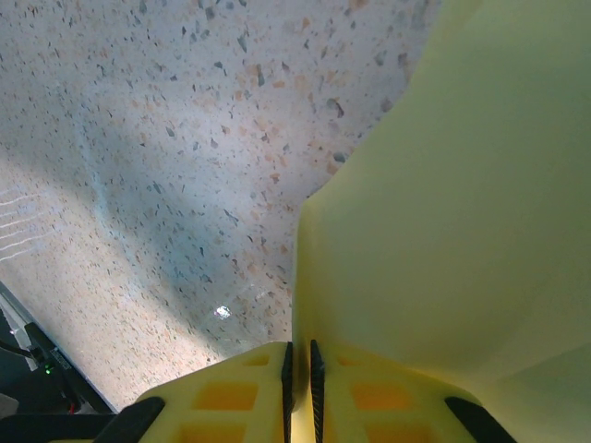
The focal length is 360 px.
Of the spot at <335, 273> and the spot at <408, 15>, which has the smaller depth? the spot at <408, 15>
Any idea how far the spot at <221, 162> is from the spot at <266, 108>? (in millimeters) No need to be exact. around 26 mm
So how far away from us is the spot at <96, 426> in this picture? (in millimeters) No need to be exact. around 107 mm
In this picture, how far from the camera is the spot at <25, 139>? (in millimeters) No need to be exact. around 213 mm
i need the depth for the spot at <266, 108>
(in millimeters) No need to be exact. around 87 mm
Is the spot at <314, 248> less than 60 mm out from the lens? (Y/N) N
